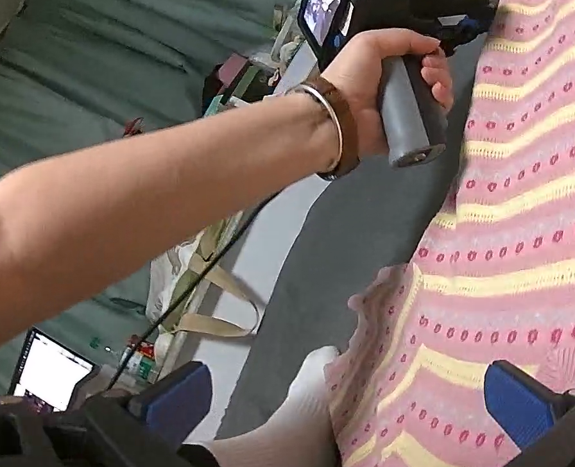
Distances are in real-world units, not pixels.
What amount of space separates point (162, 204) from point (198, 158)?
0.118 feet

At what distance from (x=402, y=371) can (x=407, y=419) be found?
1.46 inches

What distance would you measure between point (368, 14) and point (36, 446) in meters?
0.338

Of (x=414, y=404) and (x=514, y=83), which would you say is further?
(x=514, y=83)

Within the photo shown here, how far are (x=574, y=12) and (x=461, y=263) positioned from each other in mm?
190

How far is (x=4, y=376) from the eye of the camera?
1.242m

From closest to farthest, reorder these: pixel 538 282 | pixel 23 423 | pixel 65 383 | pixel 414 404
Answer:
pixel 23 423
pixel 538 282
pixel 414 404
pixel 65 383

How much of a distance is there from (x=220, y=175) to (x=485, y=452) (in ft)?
0.712

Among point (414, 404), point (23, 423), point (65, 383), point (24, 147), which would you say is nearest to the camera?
point (23, 423)

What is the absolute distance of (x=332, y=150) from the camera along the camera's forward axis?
32.0 cm

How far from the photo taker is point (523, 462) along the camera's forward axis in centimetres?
6.0

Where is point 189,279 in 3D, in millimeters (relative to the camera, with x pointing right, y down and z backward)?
(-220, 101, -1051)

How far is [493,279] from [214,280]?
0.839 metres

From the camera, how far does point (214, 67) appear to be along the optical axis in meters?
1.719

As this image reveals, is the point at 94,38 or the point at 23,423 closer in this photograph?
the point at 23,423

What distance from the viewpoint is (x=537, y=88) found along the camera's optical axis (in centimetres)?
26.5

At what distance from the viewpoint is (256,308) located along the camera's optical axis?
1.048 meters

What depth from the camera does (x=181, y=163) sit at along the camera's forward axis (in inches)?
11.31

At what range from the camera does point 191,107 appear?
1.733 meters

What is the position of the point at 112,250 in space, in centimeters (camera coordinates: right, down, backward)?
(-10.8, 1.0, -28.1)

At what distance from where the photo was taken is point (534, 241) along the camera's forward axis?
0.684 feet

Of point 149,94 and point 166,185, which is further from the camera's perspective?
point 149,94

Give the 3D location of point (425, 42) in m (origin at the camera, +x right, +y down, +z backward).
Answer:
(0.098, -0.142, -0.322)
